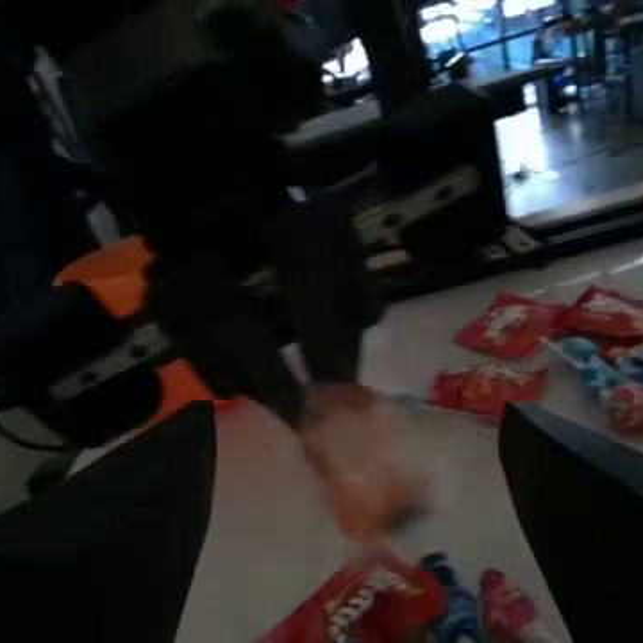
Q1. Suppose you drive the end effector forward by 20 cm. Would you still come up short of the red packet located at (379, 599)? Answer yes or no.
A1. No

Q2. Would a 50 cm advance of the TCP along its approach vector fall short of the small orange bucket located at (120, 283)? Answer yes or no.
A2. No

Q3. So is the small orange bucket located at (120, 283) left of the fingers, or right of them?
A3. Left

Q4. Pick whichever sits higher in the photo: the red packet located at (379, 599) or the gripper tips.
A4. The gripper tips

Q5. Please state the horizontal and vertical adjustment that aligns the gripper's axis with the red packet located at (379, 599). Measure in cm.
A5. 1.8 cm right, then 13.8 cm down

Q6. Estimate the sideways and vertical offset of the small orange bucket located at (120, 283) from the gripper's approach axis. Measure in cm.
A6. 14.9 cm left, then 6.4 cm down

